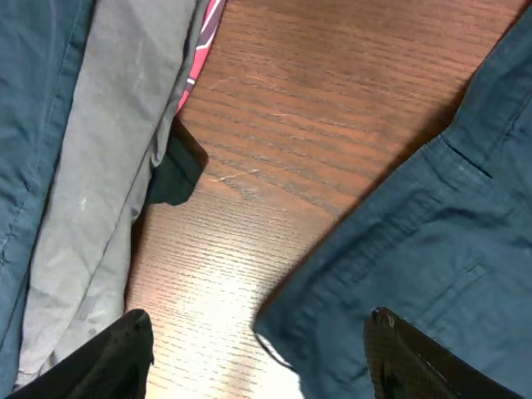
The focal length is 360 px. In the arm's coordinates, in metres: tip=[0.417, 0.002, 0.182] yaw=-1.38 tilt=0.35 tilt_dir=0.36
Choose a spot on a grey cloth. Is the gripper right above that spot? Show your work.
Grey cloth: pixel (136, 65)
Where the gripper would land: (273, 216)
Error right in the picture ≈ -0.093 m
Error up in the picture ≈ 0.108 m
Picture right, in the arm's axes = (cos(yaw), sin(yaw)) = (cos(-1.38), sin(-1.38)) = (0.190, -0.982)
Picture up, in the arm's axes = (-sin(yaw), cos(yaw)) = (0.982, 0.190)
Move = error right × picture right + error up × picture up = -0.093 × (0.190, -0.982) + 0.108 × (0.982, 0.190) = (0.088, 0.112) m
New position = tip + move = (0.417, 0.002) + (0.088, 0.112) = (0.505, 0.114) m
Distance to move = √(0.088² + 0.112²) = 0.142 m
Lined up (within 0.02 m)? 0.142 ≥ 0.02, so no
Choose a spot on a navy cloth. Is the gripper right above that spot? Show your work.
Navy cloth: pixel (471, 247)
Where the gripper would land: (273, 216)
Error right in the picture ≈ 0.153 m
Error up in the picture ≈ -0.021 m
Picture right, in the arm's axes = (cos(yaw), sin(yaw)) = (cos(-1.38), sin(-1.38)) = (0.190, -0.982)
Picture up, in the arm's axes = (-sin(yaw), cos(yaw)) = (0.982, 0.190)
Move = error right × picture right + error up × picture up = 0.153 × (0.190, -0.982) + (-0.021) × (0.982, 0.190) = (0.008, -0.154) m
New position = tip + move = (0.417, 0.002) + (0.008, -0.154) = (0.425, -0.152) m
Distance to move = √(0.008² + (-0.154)²) = 0.154 m
Lined up (within 0.02 m)? 0.154 ≥ 0.02, so no
